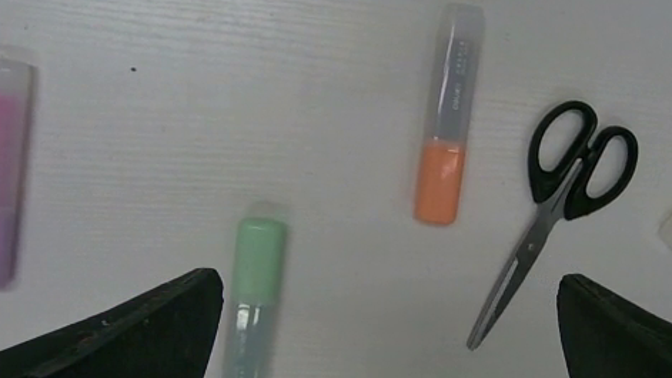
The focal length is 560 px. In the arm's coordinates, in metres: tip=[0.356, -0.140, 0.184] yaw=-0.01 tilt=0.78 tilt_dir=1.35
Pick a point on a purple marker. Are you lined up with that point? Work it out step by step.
Purple marker: pixel (2, 82)
Spot straight below the gripper: (339, 213)
Offset right in the image ≈ -0.162 m
Offset up in the image ≈ 0.067 m
Image right, in the arm's axes = (cos(yaw), sin(yaw)) = (cos(-0.01), sin(-0.01)) = (1.000, -0.010)
Image up, in the arm's axes = (-sin(yaw), cos(yaw)) = (0.010, 1.000)
Move = offset right × image right + offset up × image up = -0.162 × (1.000, -0.010) + 0.067 × (0.010, 1.000) = (-0.161, 0.069) m
Goal = tip + move = (0.356, -0.140) + (-0.161, 0.069) = (0.195, -0.071) m
Length of the move = √((-0.161)² + 0.069²) = 0.175 m
Lined up (within 0.02 m)? 0.175 ≥ 0.02, so no
